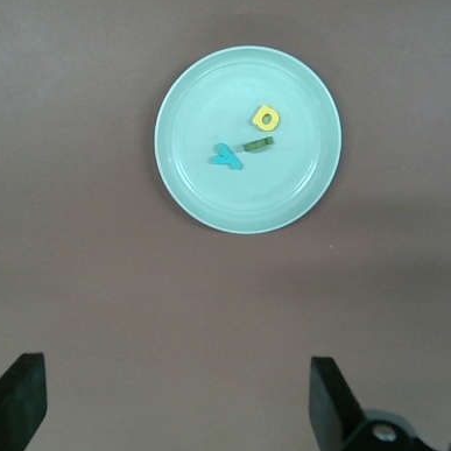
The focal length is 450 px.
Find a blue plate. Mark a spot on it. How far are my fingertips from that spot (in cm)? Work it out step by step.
Where the fingertips would meet: pixel (181, 366), depth ≈ 16.4 cm
Blue plate: pixel (210, 106), depth ≈ 48.9 cm
Forward = object depth - fingertip depth = 48.9 - 16.4 = 32.5 cm
Right of the fingertips ≈ 0.9 cm
Down from the fingertips ≈ -16.3 cm
Straight-line distance = √(forward² + right² + down²) = √(32.5² + 0.9² + (-16.3)²) = 36.4 cm
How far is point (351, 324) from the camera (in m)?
0.546
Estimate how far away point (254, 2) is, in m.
0.475
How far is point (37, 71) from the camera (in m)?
0.492
